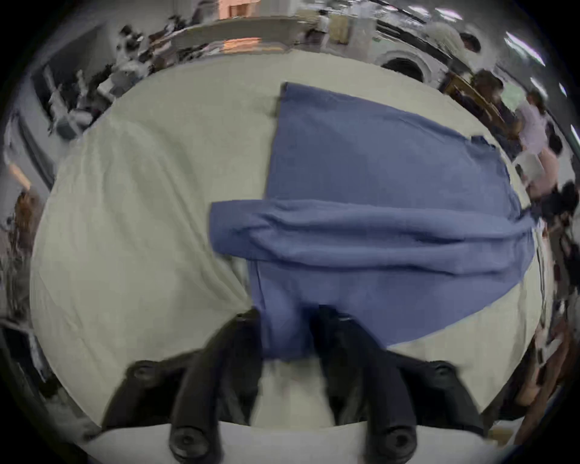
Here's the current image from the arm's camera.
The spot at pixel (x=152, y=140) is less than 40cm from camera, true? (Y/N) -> Y
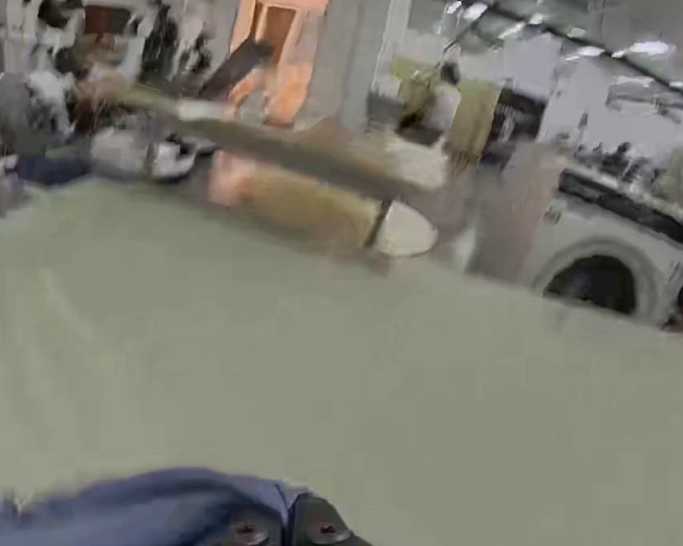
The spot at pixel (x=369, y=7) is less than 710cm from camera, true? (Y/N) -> Y
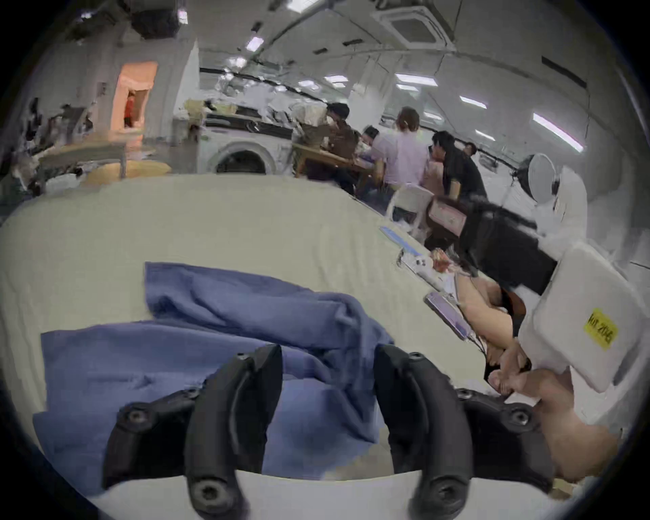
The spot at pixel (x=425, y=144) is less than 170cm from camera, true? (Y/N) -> Y
